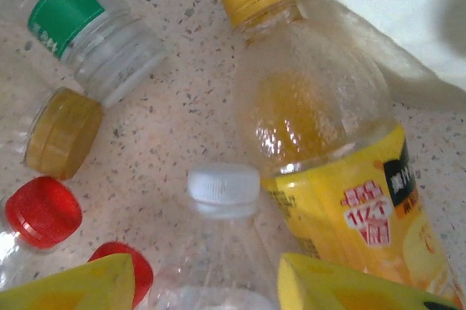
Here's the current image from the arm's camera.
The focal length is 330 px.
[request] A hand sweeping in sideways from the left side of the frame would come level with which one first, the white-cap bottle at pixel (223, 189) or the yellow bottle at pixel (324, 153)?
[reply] the white-cap bottle
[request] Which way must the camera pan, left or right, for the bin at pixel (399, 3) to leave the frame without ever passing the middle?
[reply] left
